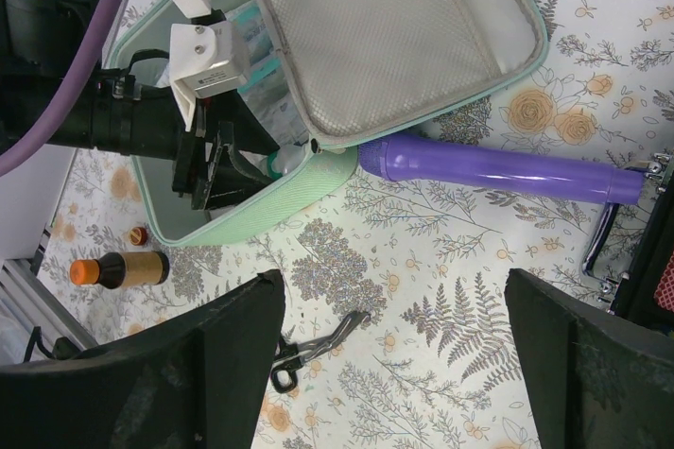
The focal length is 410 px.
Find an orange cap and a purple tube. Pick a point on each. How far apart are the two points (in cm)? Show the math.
Orange cap: pixel (85, 269), depth ≈ 45.1 cm
Purple tube: pixel (403, 156), depth ≈ 35.6 cm
Offset across the image ≈ 36.9 cm
Depth offset = 45.1 - 35.6 = 9.5 cm
Distance = sqrt(offset across the image^2 + depth offset^2) = sqrt(36.9^2 + 9.5^2) = 38.1 cm
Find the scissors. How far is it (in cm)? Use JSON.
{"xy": [297, 354], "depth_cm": 44.7}
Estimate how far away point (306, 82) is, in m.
0.346
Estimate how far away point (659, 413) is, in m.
0.062
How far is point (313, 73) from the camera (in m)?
0.346
